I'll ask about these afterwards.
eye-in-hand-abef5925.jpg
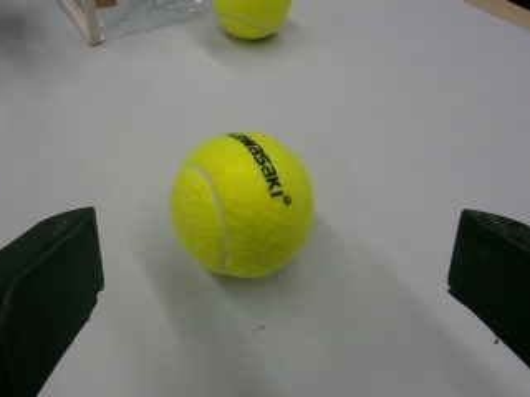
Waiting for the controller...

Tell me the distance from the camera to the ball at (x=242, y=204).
137 mm
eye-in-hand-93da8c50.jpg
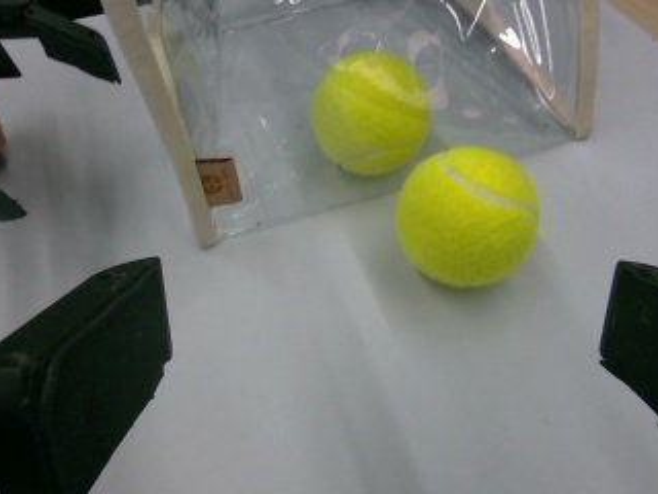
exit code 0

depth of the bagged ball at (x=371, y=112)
222 mm
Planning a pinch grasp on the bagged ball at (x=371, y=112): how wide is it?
64 mm
